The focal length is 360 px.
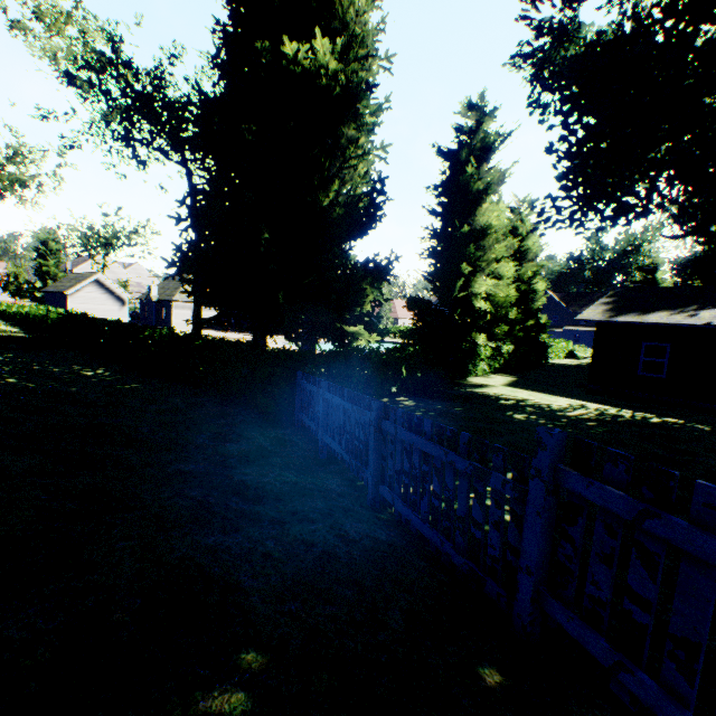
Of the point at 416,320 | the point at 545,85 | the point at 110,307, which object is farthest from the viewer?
the point at 110,307

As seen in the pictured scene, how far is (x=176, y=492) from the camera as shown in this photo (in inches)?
171

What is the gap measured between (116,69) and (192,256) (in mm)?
9259

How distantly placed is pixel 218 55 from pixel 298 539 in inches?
938

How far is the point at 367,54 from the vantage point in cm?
1759

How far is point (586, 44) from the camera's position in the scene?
15648 mm

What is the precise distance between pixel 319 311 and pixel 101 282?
102 feet

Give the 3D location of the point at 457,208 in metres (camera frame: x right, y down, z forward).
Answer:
(6.21, -9.37, 22.47)

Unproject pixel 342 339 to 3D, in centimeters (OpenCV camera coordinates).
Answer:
(-85, -104, 2019)

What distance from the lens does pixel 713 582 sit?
150cm

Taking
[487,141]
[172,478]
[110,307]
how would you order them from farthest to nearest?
[110,307] → [487,141] → [172,478]

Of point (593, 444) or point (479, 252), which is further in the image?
point (479, 252)

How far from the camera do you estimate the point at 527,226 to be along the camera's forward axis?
1148 inches

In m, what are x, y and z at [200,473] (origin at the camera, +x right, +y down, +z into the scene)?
(-2.52, 1.86, 5.75)

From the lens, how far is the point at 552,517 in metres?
2.22

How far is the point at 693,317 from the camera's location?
1558 cm

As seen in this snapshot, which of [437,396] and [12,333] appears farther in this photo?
[12,333]

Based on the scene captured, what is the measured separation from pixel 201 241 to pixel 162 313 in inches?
1150

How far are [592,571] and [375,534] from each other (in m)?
2.03

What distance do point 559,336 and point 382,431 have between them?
268 ft

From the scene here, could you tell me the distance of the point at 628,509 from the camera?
1.78 metres

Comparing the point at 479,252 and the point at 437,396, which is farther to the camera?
the point at 479,252

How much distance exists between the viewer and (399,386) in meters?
13.4
